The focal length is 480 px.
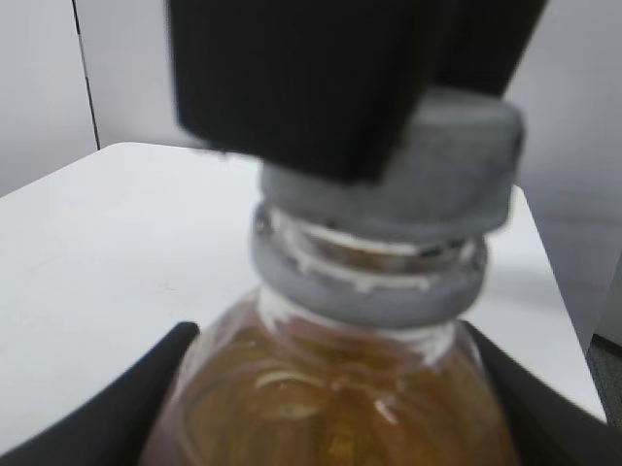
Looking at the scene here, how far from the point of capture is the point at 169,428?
9.4 centimetres

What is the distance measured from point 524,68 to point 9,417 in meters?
0.47

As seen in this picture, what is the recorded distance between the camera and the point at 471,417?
0.322 ft

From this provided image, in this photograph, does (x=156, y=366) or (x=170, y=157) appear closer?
(x=156, y=366)

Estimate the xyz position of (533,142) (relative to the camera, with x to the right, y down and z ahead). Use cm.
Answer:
(22.0, -7.4, 47.7)

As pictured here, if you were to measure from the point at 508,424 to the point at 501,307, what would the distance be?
25.3 centimetres

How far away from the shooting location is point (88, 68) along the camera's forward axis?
0.56 m

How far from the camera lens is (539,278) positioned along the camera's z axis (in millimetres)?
348

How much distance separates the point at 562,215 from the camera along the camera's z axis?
1.646 feet

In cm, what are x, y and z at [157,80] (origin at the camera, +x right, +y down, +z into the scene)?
(-17.3, -15.5, 54.3)

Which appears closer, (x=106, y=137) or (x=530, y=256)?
(x=530, y=256)

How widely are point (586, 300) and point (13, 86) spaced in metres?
0.66

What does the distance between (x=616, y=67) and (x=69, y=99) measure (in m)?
0.57

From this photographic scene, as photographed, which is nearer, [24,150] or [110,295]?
[110,295]

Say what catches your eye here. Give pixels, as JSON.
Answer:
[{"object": "cap", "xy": [428, 184]}]

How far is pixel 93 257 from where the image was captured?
0.35m

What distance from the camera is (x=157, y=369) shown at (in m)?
0.09

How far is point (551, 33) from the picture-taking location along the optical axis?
42.8cm
